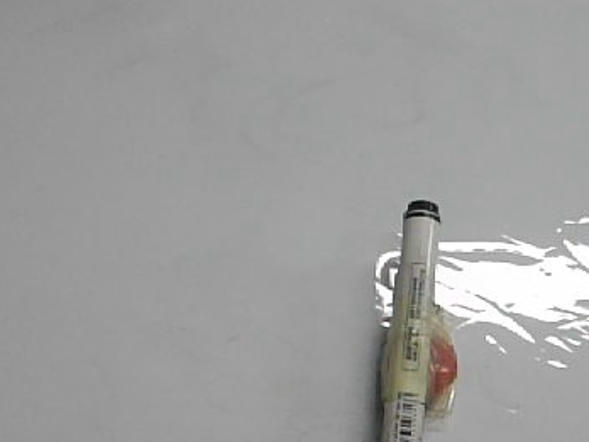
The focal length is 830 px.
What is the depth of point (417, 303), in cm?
31.6
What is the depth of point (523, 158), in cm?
37.8
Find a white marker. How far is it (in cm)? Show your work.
Position in the image: (407, 349)
Endpoints: (385, 353), (428, 356)
Size in the image = √((428 - 385)² + (356 - 353)²) = 43 px
True size ≈ 1.7 cm
Depth = focal length × true size / size in the image = 830 × 1.7 / 43 = 32.8 cm
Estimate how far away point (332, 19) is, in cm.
40.1
